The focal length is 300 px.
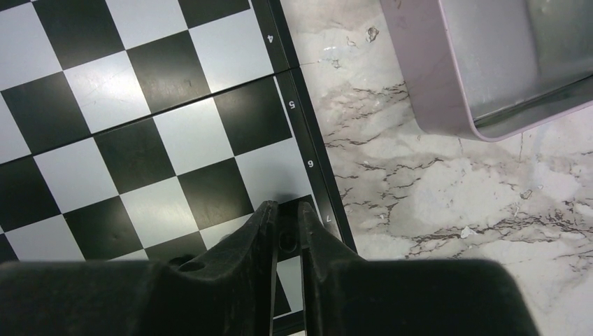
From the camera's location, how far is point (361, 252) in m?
0.188

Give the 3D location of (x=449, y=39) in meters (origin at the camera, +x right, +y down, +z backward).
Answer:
(0.060, -0.052, -0.119)

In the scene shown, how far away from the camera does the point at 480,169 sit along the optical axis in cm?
18.3

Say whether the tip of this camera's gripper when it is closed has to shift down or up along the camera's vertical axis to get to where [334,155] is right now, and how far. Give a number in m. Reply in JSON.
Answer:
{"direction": "up", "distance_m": 0.027}

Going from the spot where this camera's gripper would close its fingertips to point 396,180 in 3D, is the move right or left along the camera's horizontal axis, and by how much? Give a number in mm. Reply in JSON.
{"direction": "right", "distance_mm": 64}

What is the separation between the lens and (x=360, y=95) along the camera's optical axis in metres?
0.171

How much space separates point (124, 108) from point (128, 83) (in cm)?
1.2

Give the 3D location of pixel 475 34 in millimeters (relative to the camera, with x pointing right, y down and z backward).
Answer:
(99, -75, -167)

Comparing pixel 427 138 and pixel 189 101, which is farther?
pixel 427 138

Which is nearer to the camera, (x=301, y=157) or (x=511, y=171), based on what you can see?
(x=301, y=157)

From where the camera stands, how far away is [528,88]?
0.174 metres

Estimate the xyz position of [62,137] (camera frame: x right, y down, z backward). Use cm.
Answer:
(-11.7, -1.6, -14.9)

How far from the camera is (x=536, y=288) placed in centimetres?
20.0

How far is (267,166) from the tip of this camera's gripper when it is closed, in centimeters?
2.5

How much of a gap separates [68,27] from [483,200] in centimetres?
24.3

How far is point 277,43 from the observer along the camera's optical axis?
148mm

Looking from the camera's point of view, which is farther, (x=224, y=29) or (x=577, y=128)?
(x=577, y=128)

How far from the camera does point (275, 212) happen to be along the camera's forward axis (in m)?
0.131

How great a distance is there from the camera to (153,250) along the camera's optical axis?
0.162m

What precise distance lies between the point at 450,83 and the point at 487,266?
4.53 inches

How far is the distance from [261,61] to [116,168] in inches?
3.60

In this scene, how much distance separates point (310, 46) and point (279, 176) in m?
0.072

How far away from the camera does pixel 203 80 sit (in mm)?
149

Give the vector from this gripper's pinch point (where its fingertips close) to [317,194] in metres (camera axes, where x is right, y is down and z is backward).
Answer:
(0.015, -0.006, -0.014)

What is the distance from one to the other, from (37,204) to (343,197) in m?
0.163
